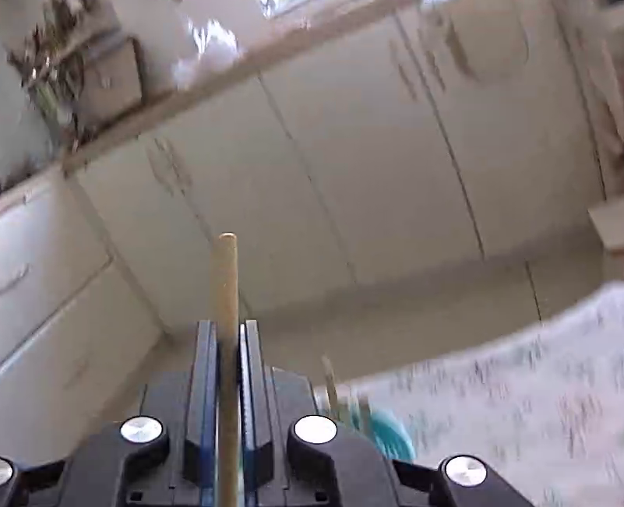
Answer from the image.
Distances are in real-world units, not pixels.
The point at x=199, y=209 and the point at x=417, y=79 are seventy-two centimetres apart.
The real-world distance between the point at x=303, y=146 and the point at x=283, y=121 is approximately eight centimetres.
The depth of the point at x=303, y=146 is one hundred twenty centimetres.
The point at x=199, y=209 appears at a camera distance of one hundred thirty-seven centimetres.
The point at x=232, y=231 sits one hundred thirty-eight centimetres from the camera.
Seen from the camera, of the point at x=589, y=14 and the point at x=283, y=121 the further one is the point at x=283, y=121.
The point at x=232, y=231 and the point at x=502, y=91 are eighty-three centimetres apart.
